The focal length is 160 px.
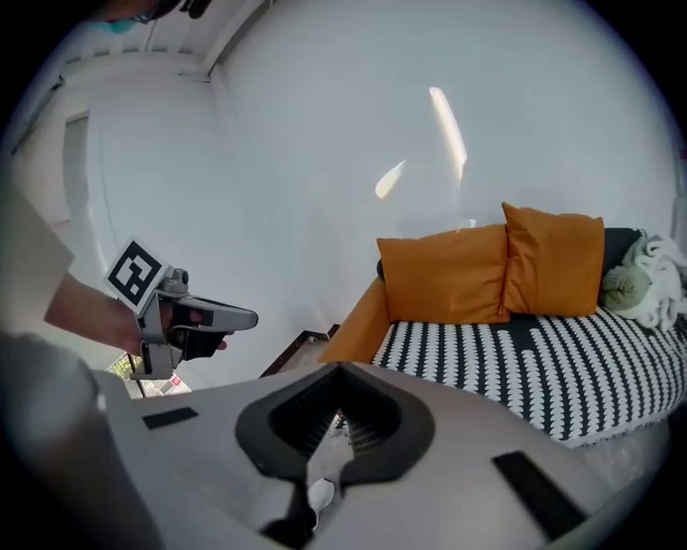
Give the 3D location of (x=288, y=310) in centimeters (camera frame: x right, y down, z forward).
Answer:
(-44.8, 27.9, 125.4)

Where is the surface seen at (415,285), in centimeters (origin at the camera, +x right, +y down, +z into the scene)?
(26.9, 3.3, 57.4)

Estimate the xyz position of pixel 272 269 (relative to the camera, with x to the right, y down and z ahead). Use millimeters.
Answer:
(-555, -57, 1195)

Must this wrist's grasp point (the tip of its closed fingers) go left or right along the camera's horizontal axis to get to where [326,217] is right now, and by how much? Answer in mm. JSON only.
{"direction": "left", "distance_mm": 81}

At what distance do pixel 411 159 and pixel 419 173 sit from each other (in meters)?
0.061

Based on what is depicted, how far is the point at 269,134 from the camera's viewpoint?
661mm

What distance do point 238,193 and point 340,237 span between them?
0.826m

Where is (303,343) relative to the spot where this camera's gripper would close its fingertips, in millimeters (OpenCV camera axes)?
(-338, 515, 1195)

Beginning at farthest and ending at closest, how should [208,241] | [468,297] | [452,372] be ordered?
[208,241], [468,297], [452,372]

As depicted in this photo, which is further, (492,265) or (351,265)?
(351,265)

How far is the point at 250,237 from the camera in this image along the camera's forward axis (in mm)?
1069

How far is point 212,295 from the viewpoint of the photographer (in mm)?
843

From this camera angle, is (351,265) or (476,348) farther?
(351,265)

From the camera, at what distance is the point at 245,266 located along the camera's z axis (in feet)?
3.371

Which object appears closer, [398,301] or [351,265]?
[398,301]

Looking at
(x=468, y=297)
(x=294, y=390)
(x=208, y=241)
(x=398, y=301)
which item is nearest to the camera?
(x=294, y=390)

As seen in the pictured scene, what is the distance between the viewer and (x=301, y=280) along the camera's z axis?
115.2cm

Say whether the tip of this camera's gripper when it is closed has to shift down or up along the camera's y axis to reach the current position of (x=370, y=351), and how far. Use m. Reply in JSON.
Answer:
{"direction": "down", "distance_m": 0.230}

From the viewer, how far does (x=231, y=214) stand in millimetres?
960

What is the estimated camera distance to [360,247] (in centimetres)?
82.4

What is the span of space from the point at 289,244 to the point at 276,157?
0.525m

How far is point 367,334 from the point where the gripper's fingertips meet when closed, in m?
0.499

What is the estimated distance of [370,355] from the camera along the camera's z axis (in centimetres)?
56.9

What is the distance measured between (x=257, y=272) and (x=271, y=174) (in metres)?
0.663

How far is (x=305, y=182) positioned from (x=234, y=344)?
3.541ft

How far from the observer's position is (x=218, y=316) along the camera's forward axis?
0.160 meters

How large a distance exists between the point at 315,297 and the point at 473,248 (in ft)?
3.288
